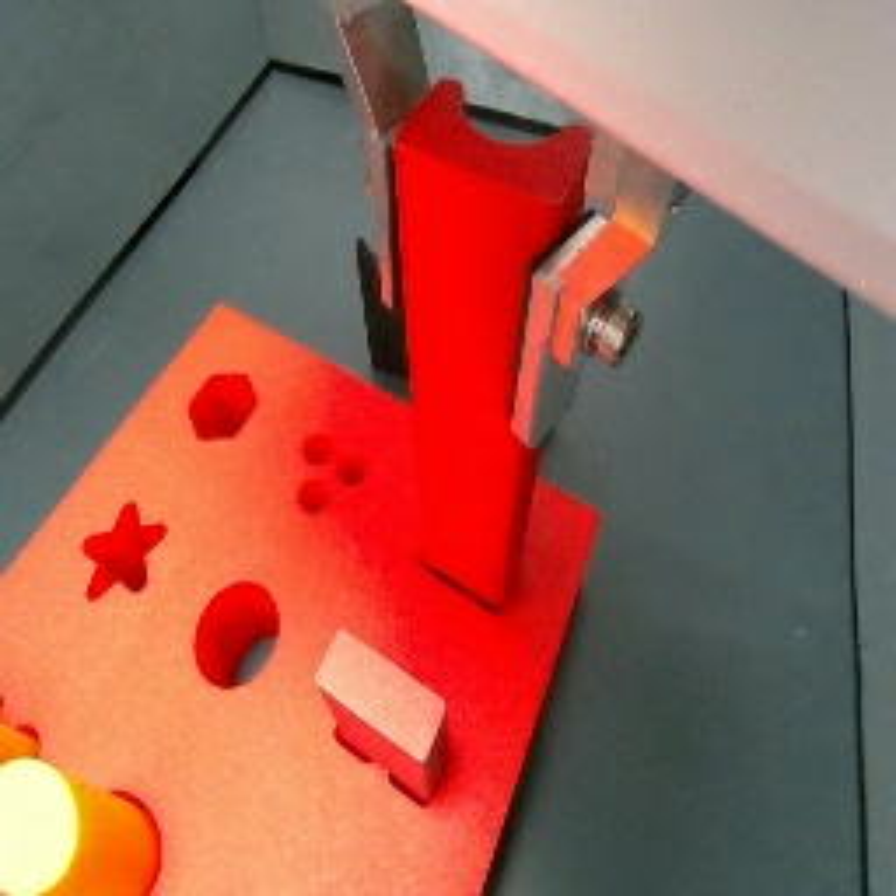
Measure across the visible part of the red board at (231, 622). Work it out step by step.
True size ≈ 22.7 cm
Endpoints: (50, 522), (516, 779)
Size in pixels = √((516 − 50)² + (779 − 522)²) = 532 px
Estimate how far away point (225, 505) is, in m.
0.257
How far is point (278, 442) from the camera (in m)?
0.272
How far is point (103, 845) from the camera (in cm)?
16.6
